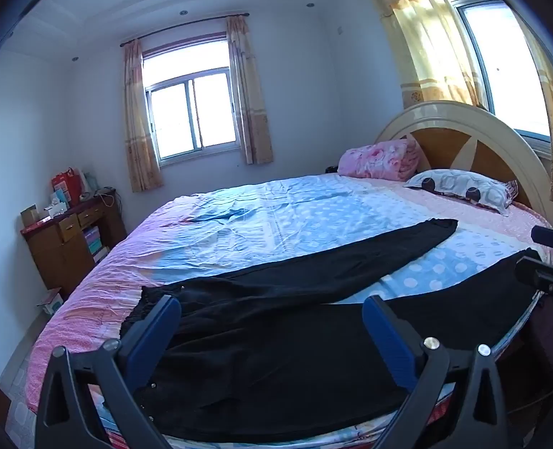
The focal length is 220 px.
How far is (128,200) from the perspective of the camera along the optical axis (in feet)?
6.673

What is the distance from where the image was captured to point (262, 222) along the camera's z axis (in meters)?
0.788

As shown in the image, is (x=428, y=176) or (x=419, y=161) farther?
(x=419, y=161)

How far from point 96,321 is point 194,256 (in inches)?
13.02

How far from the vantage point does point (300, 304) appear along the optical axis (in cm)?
35.4

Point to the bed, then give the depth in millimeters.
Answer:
[277, 211], 878 millimeters

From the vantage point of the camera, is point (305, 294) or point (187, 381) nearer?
point (187, 381)

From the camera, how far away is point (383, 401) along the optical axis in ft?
0.581

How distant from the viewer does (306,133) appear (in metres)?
2.288

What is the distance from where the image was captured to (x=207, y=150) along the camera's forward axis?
2162mm

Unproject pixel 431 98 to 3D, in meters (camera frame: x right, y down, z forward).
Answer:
(1.063, -0.877, 1.030)

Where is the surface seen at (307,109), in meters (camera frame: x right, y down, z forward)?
(0.356, -1.289, 2.209)

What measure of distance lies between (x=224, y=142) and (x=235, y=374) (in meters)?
2.307

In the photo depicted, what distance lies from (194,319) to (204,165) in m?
2.096

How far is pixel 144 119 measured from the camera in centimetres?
180.4

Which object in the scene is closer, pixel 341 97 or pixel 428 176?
pixel 428 176

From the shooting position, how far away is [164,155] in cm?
212.0

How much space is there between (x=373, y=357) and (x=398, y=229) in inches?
17.74
